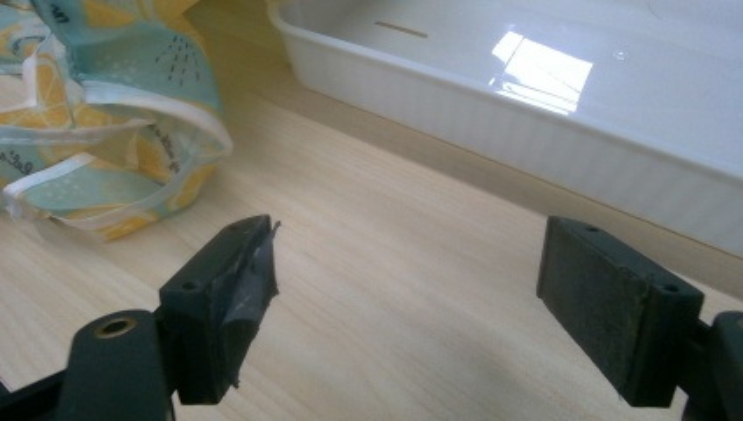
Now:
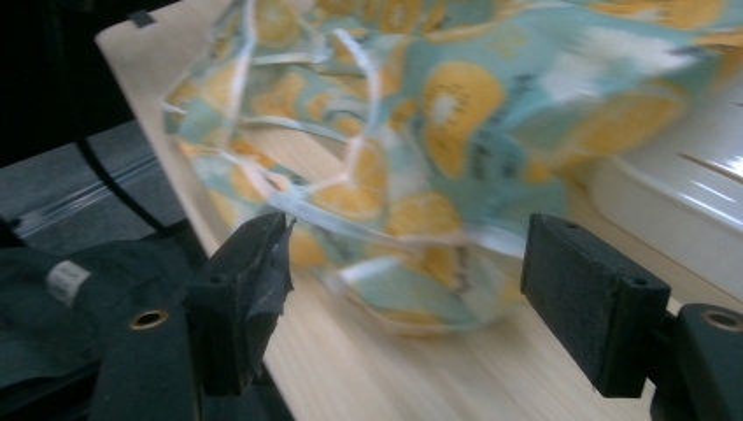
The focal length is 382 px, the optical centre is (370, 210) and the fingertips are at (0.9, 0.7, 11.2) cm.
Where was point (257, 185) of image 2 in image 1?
out of view
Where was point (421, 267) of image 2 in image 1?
[119, 166]
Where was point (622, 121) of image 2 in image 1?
out of view
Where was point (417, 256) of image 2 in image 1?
[111, 153]
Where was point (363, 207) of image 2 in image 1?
[54, 125]
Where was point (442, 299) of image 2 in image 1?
[151, 195]
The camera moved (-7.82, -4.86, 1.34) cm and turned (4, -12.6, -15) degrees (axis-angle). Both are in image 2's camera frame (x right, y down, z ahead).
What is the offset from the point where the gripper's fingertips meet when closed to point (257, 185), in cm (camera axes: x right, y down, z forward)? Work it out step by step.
Same point in image 1: out of view, so can't triangulate
Estimated depth ≈ 20.1 cm
Right of the camera = (x - centre x) × depth / focal length = (257 - 370) × 20.1 / 382 = -5.9 cm
Down from the camera = (y - centre y) × depth / focal length = (185 - 210) × 20.1 / 382 = -1.3 cm
Offset = (right, down, depth) - fingertips = (-5.9, -1.3, 20.1) - (0.9, 0.7, 11.2) = (-6.8, -2.0, 8.9) cm
Would the fingertips close on that exact spot? no
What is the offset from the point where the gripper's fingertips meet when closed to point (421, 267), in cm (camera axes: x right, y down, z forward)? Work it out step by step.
Same point in image 1: (119, 166)
Lens distortion: small
Without the rotation = (119, 166) rotated by (-4, 12.6, 15) degrees = (240, 150)
Parallax in x = 240 - 421 = -181 px
Pixels from centre = 240 - 370 = -130 px
Depth = (focal length × move right - pixels from centre × move ahead) / parallax = (382 × (-7.82) - (-130) × 1.34) / (-181) = (-2987.24 - (-174.2)) / (-181) = -2813.04 / (-181) = 15.5 cm
Right of the camera = (x - centre x) × depth / focal length = (421 - 370) × 15.5 / 382 = 2.1 cm
Down from the camera = (y - centre y) × depth / focal length = (267 - 210) × 15.5 / 382 = 2.3 cm
Offset = (right, down, depth) - fingertips = (2.1, 2.3, 15.5) - (0.9, 0.7, 11.2) = (1.2, 1.6, 4.3) cm
Would the fingertips close on that exact spot? no
